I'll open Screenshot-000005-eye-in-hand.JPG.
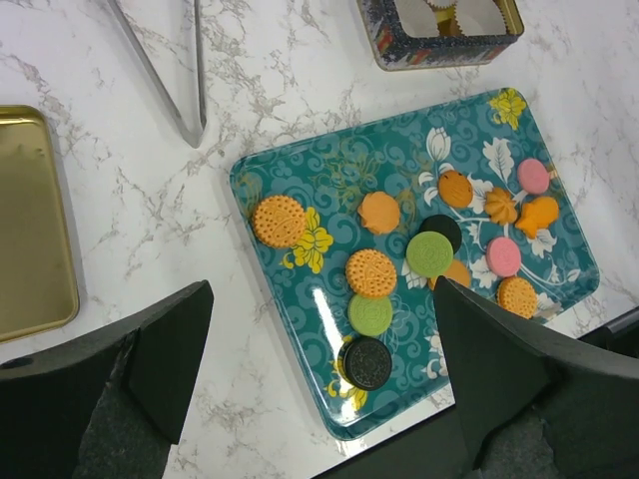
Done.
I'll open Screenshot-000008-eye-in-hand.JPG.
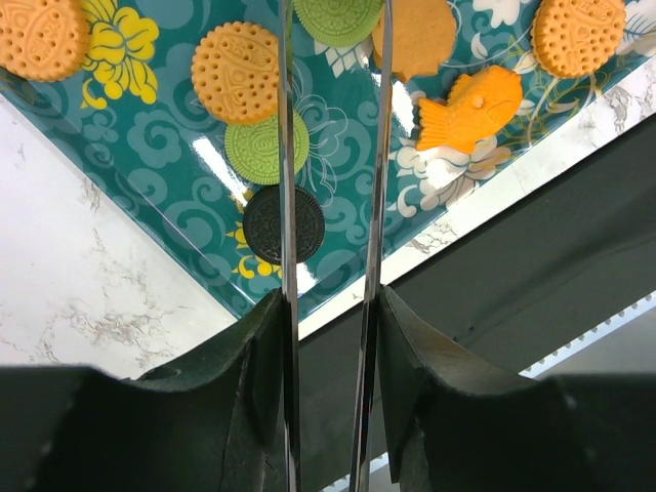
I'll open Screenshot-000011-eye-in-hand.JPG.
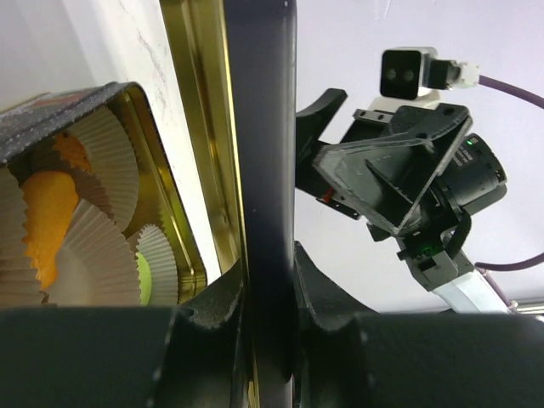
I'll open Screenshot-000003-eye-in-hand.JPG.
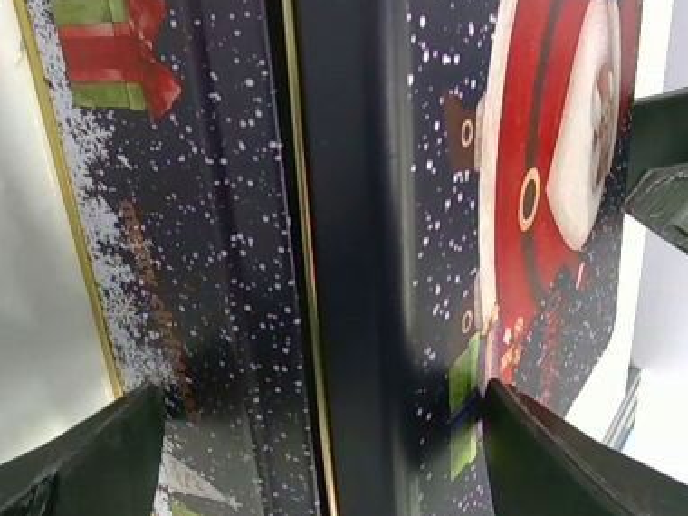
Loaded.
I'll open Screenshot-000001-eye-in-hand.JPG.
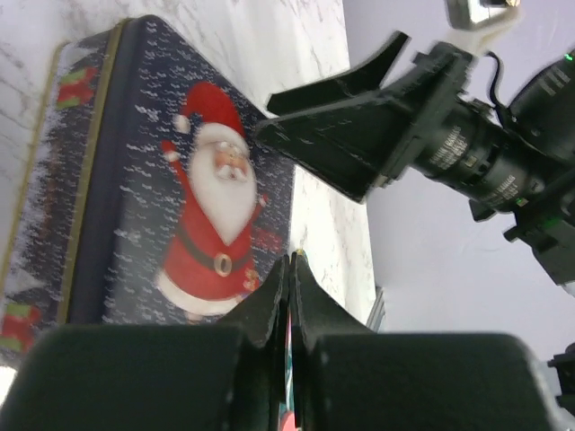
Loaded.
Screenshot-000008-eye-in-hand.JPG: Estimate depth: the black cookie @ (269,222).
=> The black cookie @ (269,222) is at a depth of 22.2 cm.
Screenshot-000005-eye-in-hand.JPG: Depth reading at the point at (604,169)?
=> The estimated depth of the point at (604,169) from the camera is 52.5 cm.
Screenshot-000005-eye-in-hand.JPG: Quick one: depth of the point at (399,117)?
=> Relative to the camera, the point at (399,117) sits at a depth of 41.0 cm.
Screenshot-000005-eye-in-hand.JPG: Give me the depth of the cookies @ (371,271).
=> The cookies @ (371,271) sits 36.2 cm from the camera.
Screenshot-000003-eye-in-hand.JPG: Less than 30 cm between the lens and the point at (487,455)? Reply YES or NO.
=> YES
